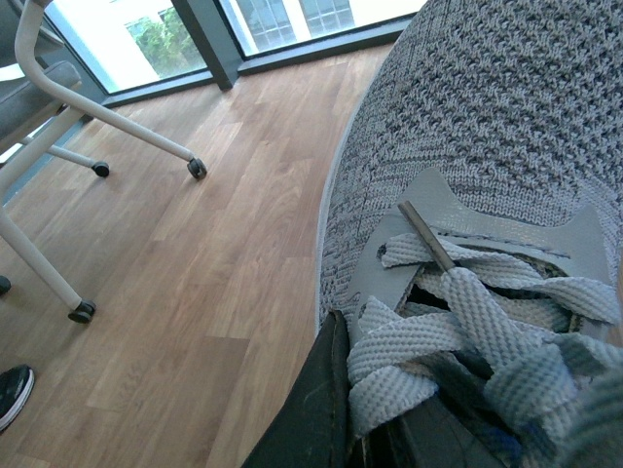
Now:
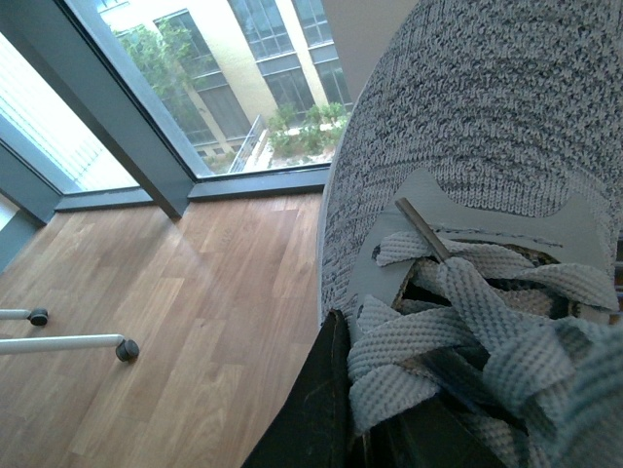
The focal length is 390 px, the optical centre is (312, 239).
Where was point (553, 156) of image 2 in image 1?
moved
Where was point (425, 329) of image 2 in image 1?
on the gripper
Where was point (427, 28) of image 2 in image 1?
moved
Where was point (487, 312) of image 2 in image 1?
on the gripper
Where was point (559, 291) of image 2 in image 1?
on the gripper
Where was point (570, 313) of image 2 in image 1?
on the gripper
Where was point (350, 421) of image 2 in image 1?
on the gripper
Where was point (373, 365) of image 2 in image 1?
on the gripper
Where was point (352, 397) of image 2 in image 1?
on the gripper
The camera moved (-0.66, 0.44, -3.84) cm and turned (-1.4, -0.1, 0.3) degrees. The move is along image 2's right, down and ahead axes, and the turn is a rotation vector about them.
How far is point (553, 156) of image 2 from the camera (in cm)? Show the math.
Same point in image 1: it moved, so can't triangulate
Estimated depth ≈ 8.9 cm
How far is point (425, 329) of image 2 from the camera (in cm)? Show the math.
Same point in image 1: it moves with the camera, so can't triangulate
Estimated depth ≈ 7.0 cm
